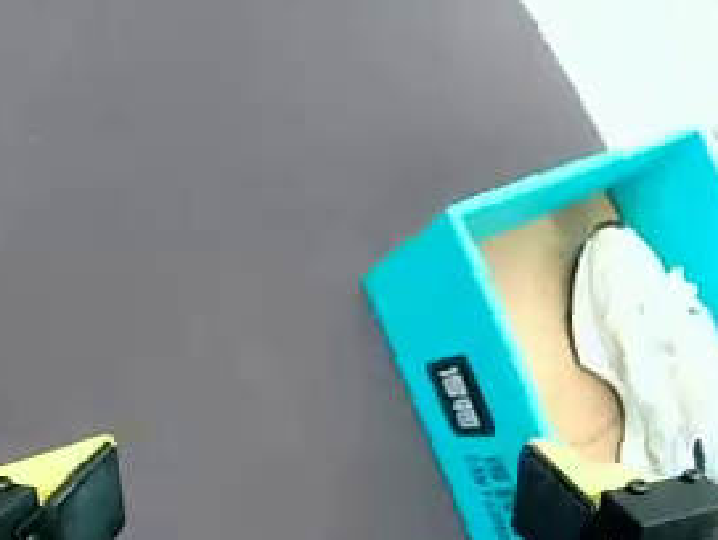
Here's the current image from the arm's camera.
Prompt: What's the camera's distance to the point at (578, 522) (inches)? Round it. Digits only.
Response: 3

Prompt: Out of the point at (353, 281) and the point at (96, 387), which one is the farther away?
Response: point at (353, 281)

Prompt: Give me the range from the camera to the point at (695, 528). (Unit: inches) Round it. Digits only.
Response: 3

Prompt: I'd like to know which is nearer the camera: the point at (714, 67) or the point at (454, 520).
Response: point at (454, 520)

